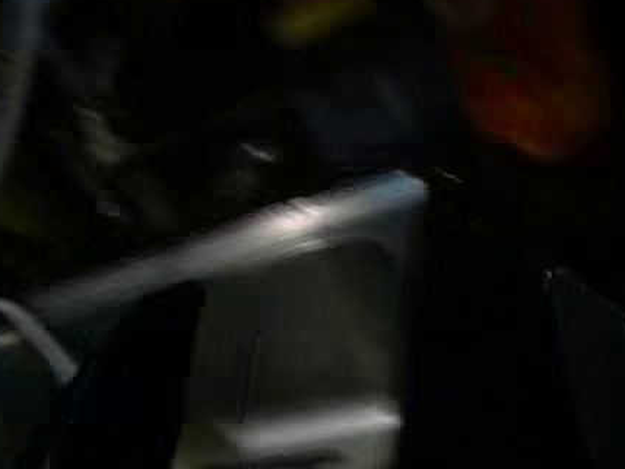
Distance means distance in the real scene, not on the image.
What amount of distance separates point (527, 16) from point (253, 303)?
296 millimetres

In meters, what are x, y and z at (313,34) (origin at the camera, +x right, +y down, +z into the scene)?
(0.001, -0.144, 0.421)

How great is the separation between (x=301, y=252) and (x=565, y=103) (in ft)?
0.694

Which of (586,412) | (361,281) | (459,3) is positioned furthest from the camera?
(361,281)

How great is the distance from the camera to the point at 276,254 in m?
0.455

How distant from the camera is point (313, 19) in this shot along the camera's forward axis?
41.6 centimetres

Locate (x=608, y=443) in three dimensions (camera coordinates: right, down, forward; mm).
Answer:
(41, 29, 82)

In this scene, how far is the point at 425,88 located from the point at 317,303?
0.182 m

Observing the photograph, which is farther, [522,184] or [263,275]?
[263,275]

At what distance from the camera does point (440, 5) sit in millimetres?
324

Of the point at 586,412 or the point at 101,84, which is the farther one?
the point at 101,84

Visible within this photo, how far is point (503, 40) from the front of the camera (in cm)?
31.9

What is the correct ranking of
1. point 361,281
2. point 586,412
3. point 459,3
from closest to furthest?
1. point 586,412
2. point 459,3
3. point 361,281

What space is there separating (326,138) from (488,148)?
0.450 ft

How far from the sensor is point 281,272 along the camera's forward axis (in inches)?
18.17

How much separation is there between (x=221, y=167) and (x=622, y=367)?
489mm

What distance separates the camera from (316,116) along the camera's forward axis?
1.488 ft

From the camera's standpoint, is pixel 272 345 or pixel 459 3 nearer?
pixel 459 3

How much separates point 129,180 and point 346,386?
279 mm

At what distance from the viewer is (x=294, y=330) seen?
1.593 feet

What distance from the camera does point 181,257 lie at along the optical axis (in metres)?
0.503

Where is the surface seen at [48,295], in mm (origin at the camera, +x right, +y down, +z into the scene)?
(-237, 55, 545)

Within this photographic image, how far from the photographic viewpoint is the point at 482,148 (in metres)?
0.376
